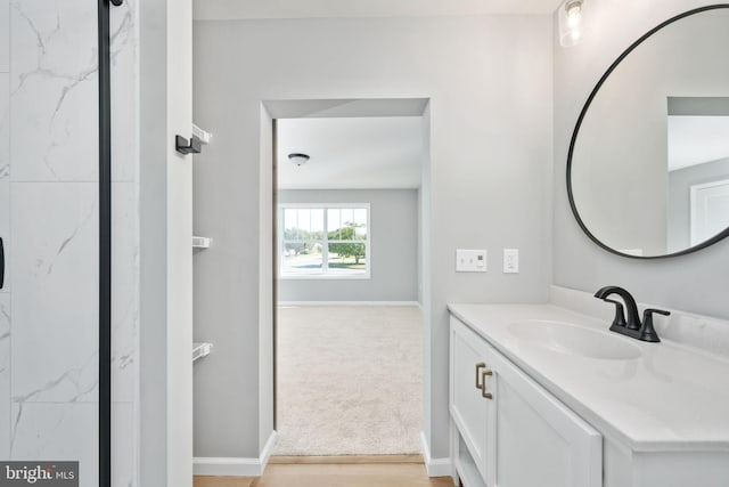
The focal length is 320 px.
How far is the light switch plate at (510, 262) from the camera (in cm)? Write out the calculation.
Opposite edges: (511, 248), (511, 273)
Physical span ≈ 14.2 cm
Span in pixels = 273 - 248 = 25 px
Depth = focal length × physical span / span in pixels = 320 × 14.2 / 25 = 181.8 cm
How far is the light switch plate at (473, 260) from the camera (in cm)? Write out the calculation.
Opposite edges: (455, 260), (487, 260)
Physical span ≈ 18.1 cm
Span in pixels = 487 - 455 = 32 px
Depth = focal length × physical span / span in pixels = 320 × 18.1 / 32 = 181.0 cm
